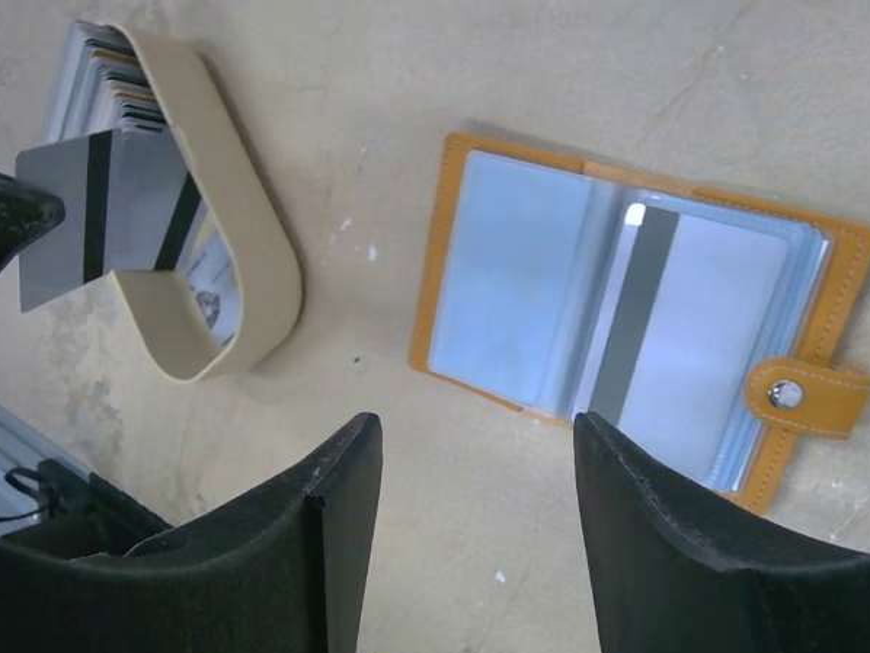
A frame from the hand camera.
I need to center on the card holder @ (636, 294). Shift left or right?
The lateral correction needed for the card holder @ (636, 294) is to the right.
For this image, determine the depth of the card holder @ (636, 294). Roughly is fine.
The camera is separated from the card holder @ (636, 294) by 0.22 m.
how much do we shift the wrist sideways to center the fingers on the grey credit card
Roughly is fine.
The TCP must translate sideways to align with the grey credit card, by 0.17 m left.
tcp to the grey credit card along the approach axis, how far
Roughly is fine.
Moving straight along its axis, the tool tip reaches the level of the grey credit card after 0.18 m.
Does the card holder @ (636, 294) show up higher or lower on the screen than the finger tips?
The card holder @ (636, 294) is higher in the camera image.
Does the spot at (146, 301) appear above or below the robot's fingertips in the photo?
In the photo, the spot at (146, 301) is above the robot's fingertips.
